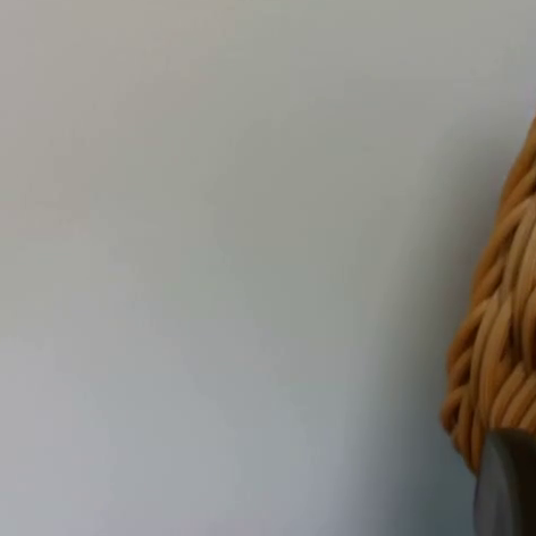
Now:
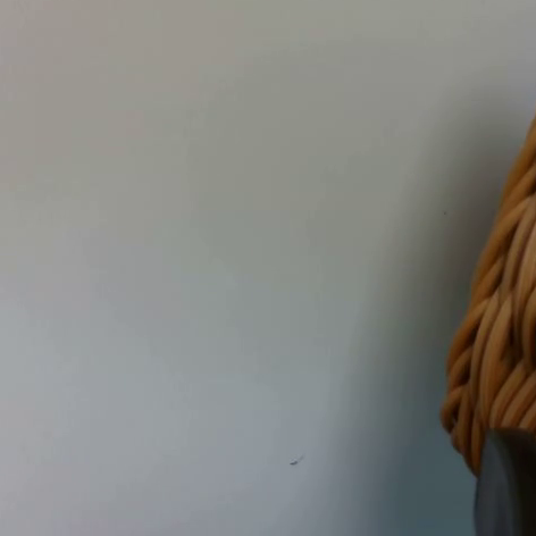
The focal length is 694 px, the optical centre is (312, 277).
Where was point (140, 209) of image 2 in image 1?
[160, 467]
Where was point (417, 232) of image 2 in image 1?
[429, 438]
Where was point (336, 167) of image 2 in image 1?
[347, 393]
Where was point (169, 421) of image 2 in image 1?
out of view
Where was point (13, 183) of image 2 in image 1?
[43, 466]
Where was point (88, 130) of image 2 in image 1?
[112, 405]
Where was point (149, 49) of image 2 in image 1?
[169, 324]
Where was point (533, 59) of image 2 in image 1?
hidden
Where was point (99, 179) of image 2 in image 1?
[122, 448]
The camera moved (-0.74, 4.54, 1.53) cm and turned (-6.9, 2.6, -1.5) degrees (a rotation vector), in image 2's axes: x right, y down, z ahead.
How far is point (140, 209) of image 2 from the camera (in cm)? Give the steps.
Match in image 1: (160, 467)
Lens distortion: small
With the camera's turn undone = (160, 467) rotated by (6.9, -2.6, 1.5) degrees = (127, 377)
Disparity in y = 377 - 209 = 168 px
Pixels from centre = 377 - 277 = 100 px
Depth = (focal length * move down - pixels from centre * move ahead) / disparity = (694 * 4.54 - 100 * 1.53) / 168 = (3150.76 - 153) / 168 = 2997.76 / 168 = 17.8 cm
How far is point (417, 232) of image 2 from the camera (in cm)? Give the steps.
Match in image 1: (429, 438)
Lens distortion: small
With the camera's turn undone = (429, 438) rotated by (6.9, -2.6, 1.5) degrees = (392, 354)
Disparity in y = 354 - 232 = 122 px
Pixels from centre = 354 - 277 = 77 px
Depth = (focal length * move down - pixels from centre * move ahead) / disparity = (694 * 4.54 - 77 * 1.53) / 122 = (3150.76 - 117.81) / 122 = 3032.95 / 122 = 24.9 cm
